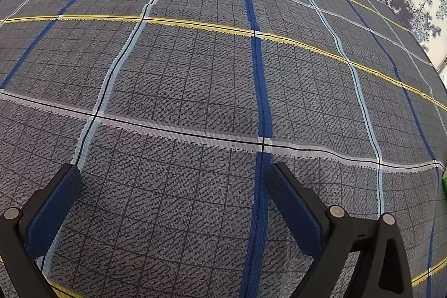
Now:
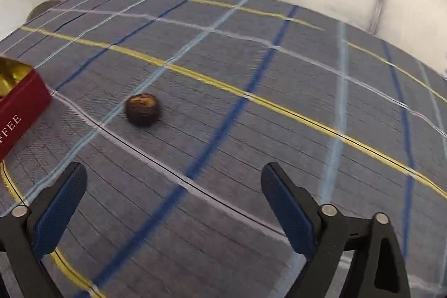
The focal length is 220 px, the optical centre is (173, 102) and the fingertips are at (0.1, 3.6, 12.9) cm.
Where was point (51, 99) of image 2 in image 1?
out of view
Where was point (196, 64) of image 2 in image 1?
[27, 11]
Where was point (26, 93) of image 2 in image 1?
out of view
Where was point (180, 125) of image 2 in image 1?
[3, 56]
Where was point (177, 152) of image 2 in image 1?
out of view
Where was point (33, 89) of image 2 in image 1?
out of view
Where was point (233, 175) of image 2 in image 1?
[31, 75]
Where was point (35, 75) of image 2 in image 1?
out of view
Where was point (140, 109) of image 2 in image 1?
out of view
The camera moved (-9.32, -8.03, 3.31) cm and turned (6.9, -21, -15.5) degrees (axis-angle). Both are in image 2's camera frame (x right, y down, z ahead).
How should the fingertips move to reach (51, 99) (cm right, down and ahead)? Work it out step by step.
In image 1: out of view, so can't triangulate
Depth by eye ≈ 24.8 cm
Right of the camera ≈ -15.4 cm
Down from the camera ≈ -0.4 cm
From the fingertips = (right, down, depth) − fingertips = (-15.4, -0.4, 24.8) − (0.1, 3.6, 12.9) = (-15.5, -4.0, 11.9) cm
Between the fingers? no
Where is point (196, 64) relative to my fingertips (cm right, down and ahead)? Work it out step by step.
In image 1: (27, 11)
Lens distortion: too large to triangulate
Depth by eye ≈ 25.9 cm
Right of the camera = (x − centre x) × depth ÷ focal length = (196 − 173) × 25.9 ÷ 220 = 2.7 cm
Down from the camera = (y − centre y) × depth ÷ focal length = (64 − 102) × 25.9 ÷ 220 = -4.5 cm
From the fingertips = (right, down, depth) − fingertips = (2.7, -4.5, 25.9) − (0.1, 3.6, 12.9) = (2.6, -8.1, 13.0) cm
Between the fingers? no
